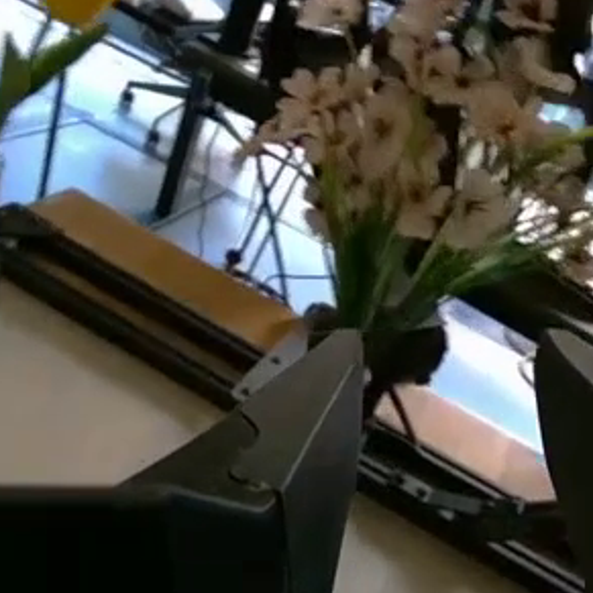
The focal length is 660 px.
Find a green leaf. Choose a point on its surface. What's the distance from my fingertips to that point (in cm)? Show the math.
Where the fingertips would meet: pixel (440, 364), depth ≈ 11.0 cm
Green leaf: pixel (54, 60), depth ≈ 40.8 cm
Forward = object depth - fingertip depth = 40.8 - 11.0 = 29.8 cm
Right of the fingertips ≈ -21.2 cm
Down from the fingertips ≈ -13.7 cm
Straight-line distance = √(forward² + right² + down²) = √(29.8² + (-21.2)² + (-13.7)²) = 39.1 cm
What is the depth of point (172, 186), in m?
2.174
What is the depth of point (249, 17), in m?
0.900
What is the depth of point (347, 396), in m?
0.086
